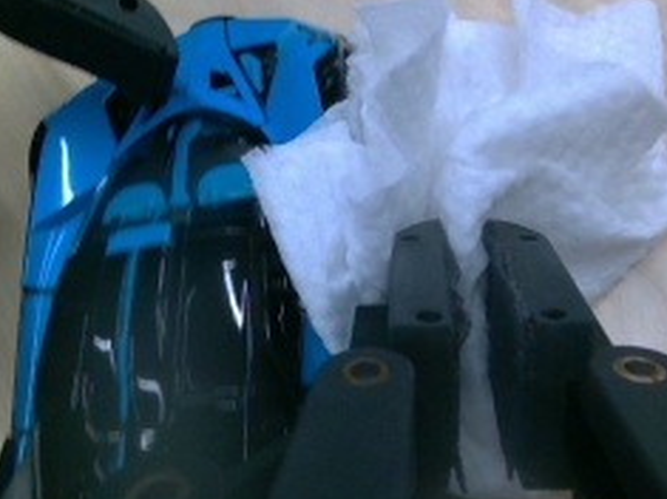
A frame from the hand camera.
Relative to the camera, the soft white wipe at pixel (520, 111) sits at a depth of 0.085 m.
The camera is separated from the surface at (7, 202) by 0.163 m.
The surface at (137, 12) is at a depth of 0.115 m.
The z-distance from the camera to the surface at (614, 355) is 0.065 m.
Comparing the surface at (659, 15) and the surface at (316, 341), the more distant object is the surface at (659, 15).
